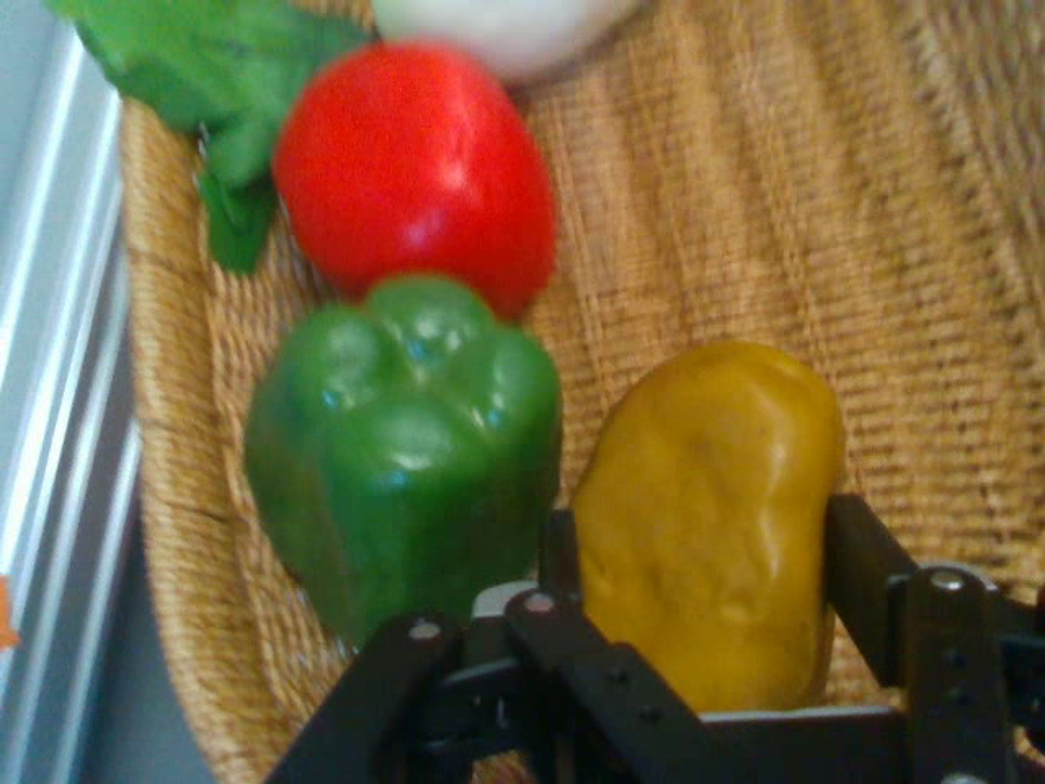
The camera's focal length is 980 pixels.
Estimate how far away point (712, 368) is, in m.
0.19
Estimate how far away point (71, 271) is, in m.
0.43
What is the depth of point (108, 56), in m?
0.26
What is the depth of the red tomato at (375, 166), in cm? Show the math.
Actual size ≈ 7.4 cm
Opposite edges: (277, 151), (553, 193)
Size in the image = sqrt((553 - 277)^2 + (193 - 151)^2) = 279 px
Depth = focal length * actual size / size in the image = 980 * 7.4 / 279 = 26.0 cm
